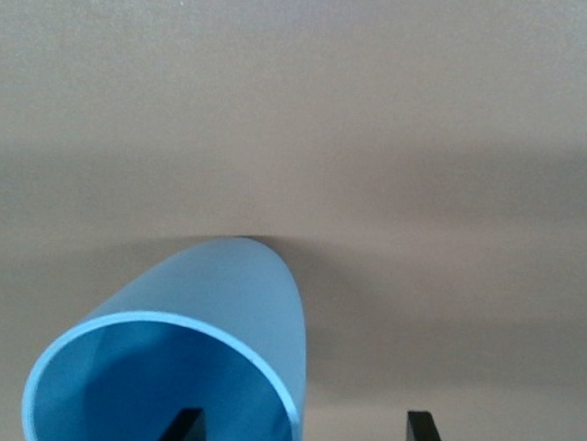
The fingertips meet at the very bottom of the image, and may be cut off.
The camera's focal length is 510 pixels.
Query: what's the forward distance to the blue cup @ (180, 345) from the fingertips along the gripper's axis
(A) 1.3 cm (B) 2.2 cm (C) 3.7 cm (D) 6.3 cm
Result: (D)
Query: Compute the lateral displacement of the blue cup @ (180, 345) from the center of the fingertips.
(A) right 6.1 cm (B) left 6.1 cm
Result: (B)
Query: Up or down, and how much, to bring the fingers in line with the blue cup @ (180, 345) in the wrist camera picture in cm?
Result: up 1.0 cm
